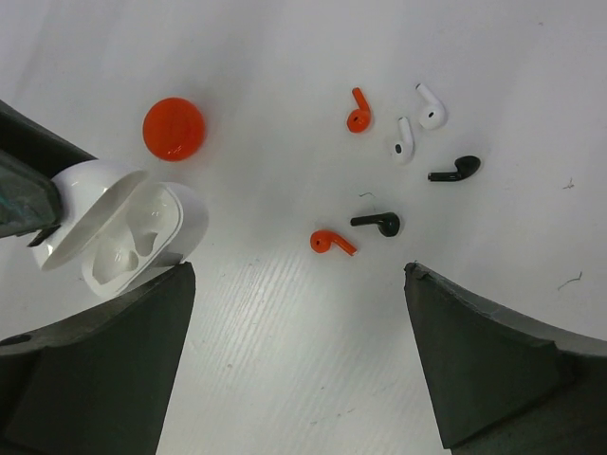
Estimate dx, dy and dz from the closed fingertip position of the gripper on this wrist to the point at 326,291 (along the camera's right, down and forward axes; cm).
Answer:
(1.8, 2.7, 10.8)

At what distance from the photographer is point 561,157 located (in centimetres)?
22.9

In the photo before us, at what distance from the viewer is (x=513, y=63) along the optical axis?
239mm

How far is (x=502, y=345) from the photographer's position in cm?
7.7

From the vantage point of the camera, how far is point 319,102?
26.9cm

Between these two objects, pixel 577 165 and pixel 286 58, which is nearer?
pixel 577 165

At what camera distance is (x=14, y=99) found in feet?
1.10

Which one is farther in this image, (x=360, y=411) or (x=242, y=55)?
(x=242, y=55)

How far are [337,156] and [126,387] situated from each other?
0.20m

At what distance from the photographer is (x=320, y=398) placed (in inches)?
9.98

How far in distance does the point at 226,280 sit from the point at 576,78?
0.881 feet

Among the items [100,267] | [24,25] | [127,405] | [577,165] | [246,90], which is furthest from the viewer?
[24,25]

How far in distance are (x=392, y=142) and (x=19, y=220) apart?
21.4cm

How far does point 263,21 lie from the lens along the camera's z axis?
28.4 cm

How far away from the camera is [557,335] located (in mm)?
78

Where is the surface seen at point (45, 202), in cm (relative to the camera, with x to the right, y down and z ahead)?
(-7.2, -0.7, 10.2)

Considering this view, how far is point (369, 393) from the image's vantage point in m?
0.25

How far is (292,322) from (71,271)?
0.20m

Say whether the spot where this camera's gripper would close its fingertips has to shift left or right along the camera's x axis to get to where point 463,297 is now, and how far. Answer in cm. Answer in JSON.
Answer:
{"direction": "right", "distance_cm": 4.7}

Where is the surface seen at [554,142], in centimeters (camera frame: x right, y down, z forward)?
(15.8, -5.4, 23.1)

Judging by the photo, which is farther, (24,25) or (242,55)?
(24,25)

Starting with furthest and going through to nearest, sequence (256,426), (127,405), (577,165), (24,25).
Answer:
(24,25)
(256,426)
(577,165)
(127,405)

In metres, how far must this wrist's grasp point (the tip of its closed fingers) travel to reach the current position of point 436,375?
0.06

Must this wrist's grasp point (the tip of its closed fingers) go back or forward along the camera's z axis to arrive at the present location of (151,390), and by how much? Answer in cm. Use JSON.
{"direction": "back", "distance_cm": 4.3}

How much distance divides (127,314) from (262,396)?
19.7cm

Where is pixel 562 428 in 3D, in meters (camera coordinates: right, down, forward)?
(0.045, 0.034, 0.063)

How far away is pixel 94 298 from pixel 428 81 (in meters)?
0.31
